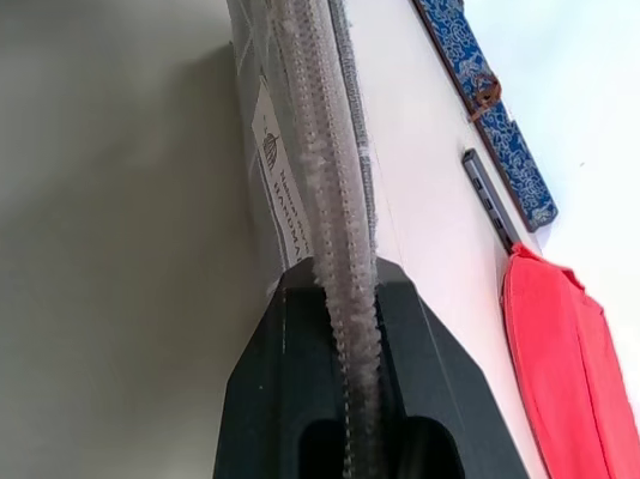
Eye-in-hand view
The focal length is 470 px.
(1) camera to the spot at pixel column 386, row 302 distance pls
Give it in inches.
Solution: 2.6
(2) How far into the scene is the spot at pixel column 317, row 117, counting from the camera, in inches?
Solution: 2.5
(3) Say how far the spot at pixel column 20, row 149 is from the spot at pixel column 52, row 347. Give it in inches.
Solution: 2.0
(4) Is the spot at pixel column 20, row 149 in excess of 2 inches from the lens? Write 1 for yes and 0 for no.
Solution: 1
